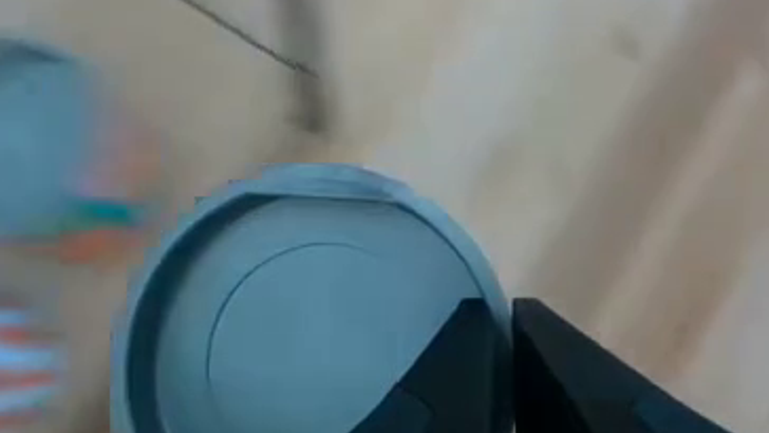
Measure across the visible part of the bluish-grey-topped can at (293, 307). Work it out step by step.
Actual size: about 6.4 cm
Opposite edges: (114, 423), (442, 211)
Size in the image = sqrt((442 - 114)^2 + (423 - 211)^2) = 391 px
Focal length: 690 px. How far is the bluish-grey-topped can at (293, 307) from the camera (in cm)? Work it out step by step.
Distance from the camera = focal length * actual size / size in the image = 690 * 6.4 / 391 = 11.3 cm
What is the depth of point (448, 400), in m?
0.071
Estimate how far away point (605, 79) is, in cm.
33.5
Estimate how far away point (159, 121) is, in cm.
26.8
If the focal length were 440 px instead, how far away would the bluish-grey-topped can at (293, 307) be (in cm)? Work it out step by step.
Distance from the camera = focal length * actual size / size in the image = 440 * 6.4 / 391 = 7.2 cm
